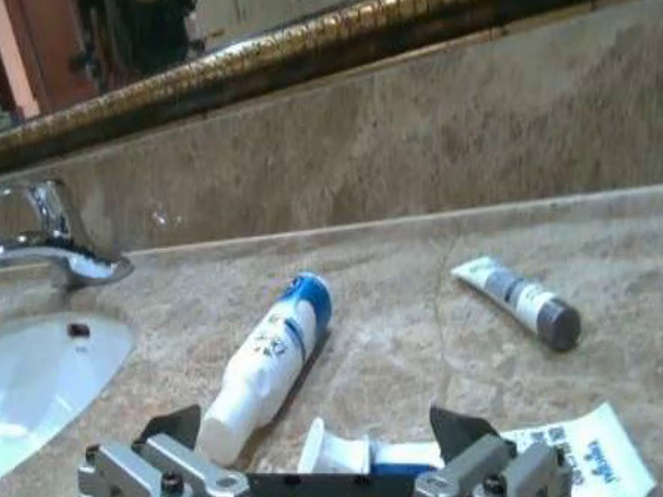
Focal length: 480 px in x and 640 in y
Can you tell how far the chrome faucet at (x=43, y=240) is from the camera? In cm, please. A rough figure will do. Tell me briefly.
Estimated at 59 cm.
Order the small white-and-blue tube at (x=364, y=456) and the small dark-capped tube at (x=517, y=301) by distance to the camera: which is closest? Answer in a sentence.
The small white-and-blue tube is nearer the lens.
Say the depth of the printed packet at (x=583, y=459). In cm, please. A rough figure will do. Answer in a sentence.
I'd estimate 23 cm.
Estimate the camera's range to the spot at (x=169, y=33). In cm, please. A rough figure will do. Answer in a sentence.
Its depth is about 165 cm.
The chrome faucet at (x=43, y=240) to the printed packet at (x=583, y=459), how far? In cm, please. A rough figure will do. Tell me briefly.
Somewhere around 61 cm.
How much distance lies between the spot at (x=496, y=122) and the small dark-capped tube at (x=517, y=301), point to point? In cm, please. A rough figure will do. Tell me briefly.
Around 20 cm.
